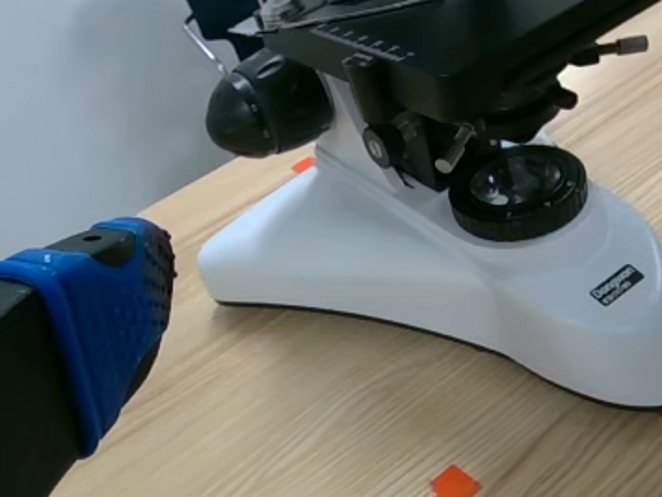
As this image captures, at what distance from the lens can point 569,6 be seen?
0.236 meters

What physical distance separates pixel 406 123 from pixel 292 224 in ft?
0.344

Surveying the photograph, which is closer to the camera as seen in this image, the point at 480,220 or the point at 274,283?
the point at 480,220

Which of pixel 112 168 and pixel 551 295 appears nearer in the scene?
pixel 551 295

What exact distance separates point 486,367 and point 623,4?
0.190 m

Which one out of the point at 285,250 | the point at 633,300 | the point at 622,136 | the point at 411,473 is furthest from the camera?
the point at 622,136

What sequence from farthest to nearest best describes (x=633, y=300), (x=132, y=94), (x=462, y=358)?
(x=132, y=94)
(x=462, y=358)
(x=633, y=300)

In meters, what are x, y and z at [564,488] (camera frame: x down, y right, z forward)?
(0.101, 0.099, 0.301)

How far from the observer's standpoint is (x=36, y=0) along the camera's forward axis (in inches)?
49.60

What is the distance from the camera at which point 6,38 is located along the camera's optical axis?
1243 millimetres

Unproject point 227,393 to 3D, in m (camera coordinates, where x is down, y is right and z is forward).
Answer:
(0.081, -0.057, 0.413)

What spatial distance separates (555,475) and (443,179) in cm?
15.0

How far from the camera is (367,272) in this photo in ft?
1.241

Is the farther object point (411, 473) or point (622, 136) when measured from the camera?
point (622, 136)

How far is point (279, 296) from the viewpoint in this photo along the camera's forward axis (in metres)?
0.427

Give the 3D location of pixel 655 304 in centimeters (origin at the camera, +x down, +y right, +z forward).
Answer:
(2.4, 13.7, 30.0)

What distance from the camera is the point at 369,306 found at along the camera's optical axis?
0.392m

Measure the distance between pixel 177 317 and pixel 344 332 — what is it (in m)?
0.125

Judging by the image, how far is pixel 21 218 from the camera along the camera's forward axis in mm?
1336

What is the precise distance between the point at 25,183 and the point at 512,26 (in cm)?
124.2

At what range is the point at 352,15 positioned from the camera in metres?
0.284

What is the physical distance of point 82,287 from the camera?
9.9 cm

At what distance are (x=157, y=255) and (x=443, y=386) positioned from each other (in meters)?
0.272
